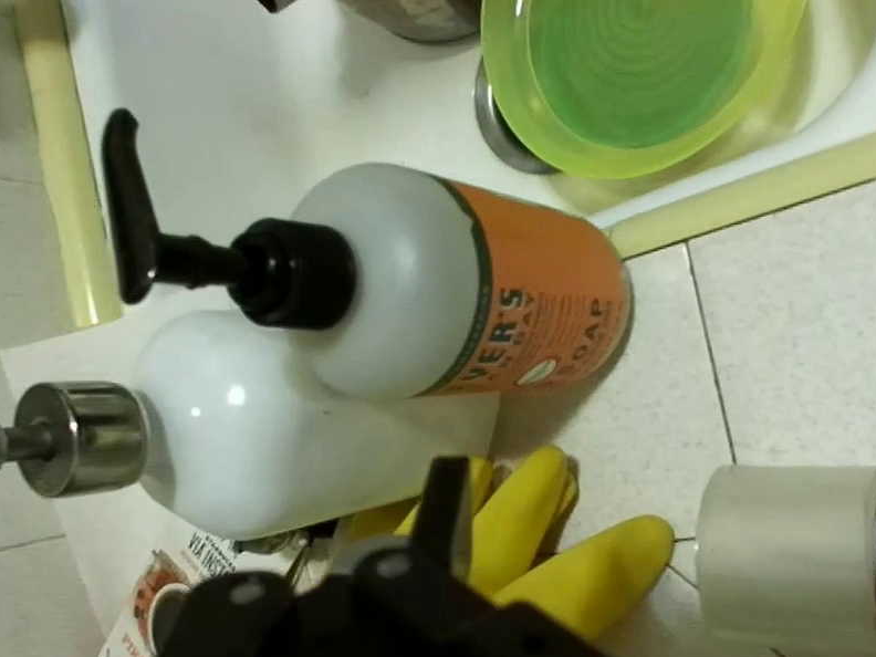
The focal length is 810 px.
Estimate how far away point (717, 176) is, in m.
0.305
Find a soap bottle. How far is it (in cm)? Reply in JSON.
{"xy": [446, 289], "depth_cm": 21.3}
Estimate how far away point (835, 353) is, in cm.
27.1
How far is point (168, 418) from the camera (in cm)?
23.3
